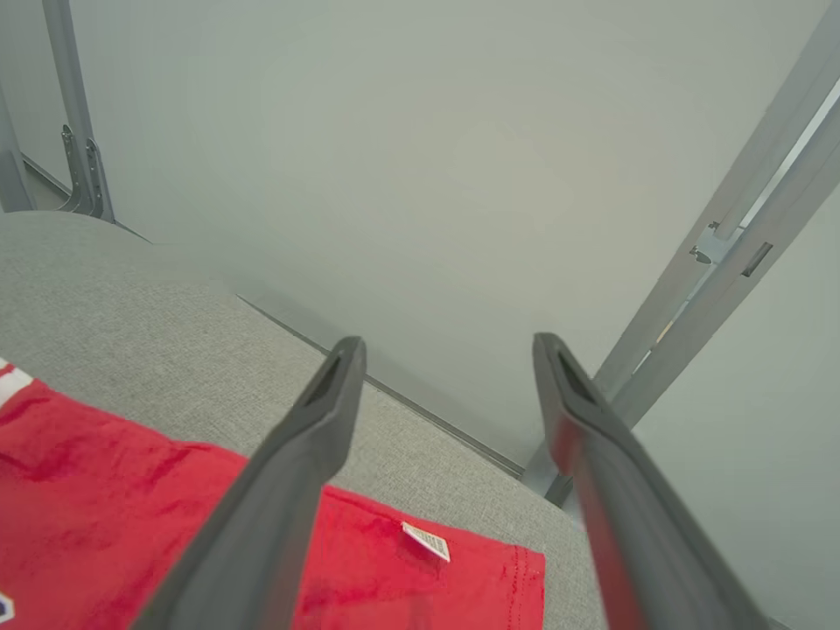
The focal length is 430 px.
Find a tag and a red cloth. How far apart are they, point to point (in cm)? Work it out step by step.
Tag: pixel (430, 541), depth ≈ 25.1 cm
Red cloth: pixel (66, 501), depth ≈ 19.6 cm
Difference across the image ≈ 17.6 cm
Depth difference = 25.1 - 19.6 = 5.5 cm
Distance = √(difference across the image² + depth difference²) = √(17.6² + 5.5²) = 18.4 cm
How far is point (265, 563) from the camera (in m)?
0.06
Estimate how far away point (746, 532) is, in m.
0.51
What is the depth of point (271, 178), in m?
0.60
